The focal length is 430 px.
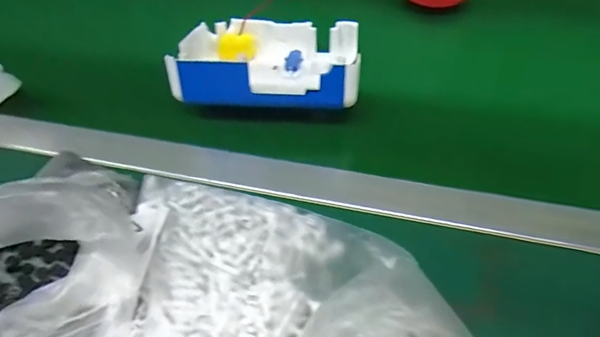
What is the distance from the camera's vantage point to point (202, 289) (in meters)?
0.30

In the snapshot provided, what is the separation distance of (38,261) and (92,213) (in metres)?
0.12

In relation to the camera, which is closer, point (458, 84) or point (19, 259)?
point (19, 259)

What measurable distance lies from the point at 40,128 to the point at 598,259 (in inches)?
22.95

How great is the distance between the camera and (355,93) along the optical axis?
400 millimetres

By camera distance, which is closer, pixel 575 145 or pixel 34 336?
pixel 34 336

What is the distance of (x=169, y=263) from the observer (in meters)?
0.31

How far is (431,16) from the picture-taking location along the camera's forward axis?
0.60 metres

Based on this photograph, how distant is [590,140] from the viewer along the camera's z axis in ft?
1.70

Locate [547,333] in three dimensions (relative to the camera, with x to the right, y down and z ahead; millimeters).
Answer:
(189, 127, 326)

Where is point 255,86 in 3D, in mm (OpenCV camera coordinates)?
(-47, -86, 448)

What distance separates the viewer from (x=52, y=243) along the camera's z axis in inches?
14.15

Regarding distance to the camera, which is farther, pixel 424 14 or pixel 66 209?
pixel 424 14

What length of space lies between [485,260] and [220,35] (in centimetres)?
36.3

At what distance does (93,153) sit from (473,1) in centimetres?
56.2

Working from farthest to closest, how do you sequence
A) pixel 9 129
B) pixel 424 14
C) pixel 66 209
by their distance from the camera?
pixel 424 14 → pixel 9 129 → pixel 66 209

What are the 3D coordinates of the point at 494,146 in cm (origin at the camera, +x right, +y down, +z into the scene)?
(26.7, -3.0, 58.4)

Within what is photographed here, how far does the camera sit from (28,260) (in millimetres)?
346

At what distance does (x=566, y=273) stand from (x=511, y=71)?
329 mm

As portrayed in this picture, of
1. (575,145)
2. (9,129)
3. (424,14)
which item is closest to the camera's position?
(9,129)

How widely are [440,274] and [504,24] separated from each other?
15.12 inches

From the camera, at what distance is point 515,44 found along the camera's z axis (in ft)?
1.87

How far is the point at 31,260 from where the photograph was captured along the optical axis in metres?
0.35
